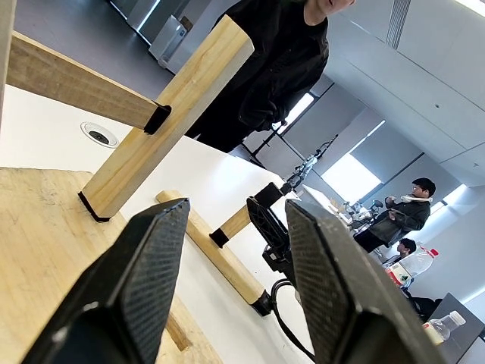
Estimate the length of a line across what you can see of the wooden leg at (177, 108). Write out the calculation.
True size ≈ 20.8 cm
Edges: (93, 212), (241, 30)
Size in the image = sqrt((241 - 93)^2 + (212 - 30)^2) = 235 px
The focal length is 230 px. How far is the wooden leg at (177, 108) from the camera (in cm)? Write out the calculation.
Depth = focal length * true size / size in the image = 230 * 20.8 / 235 = 20.4 cm
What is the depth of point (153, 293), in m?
0.066
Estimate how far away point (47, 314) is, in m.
0.139
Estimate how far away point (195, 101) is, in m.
0.201
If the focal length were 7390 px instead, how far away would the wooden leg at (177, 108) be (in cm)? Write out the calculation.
Depth = focal length * true size / size in the image = 7390 * 20.8 / 235 = 654.1 cm
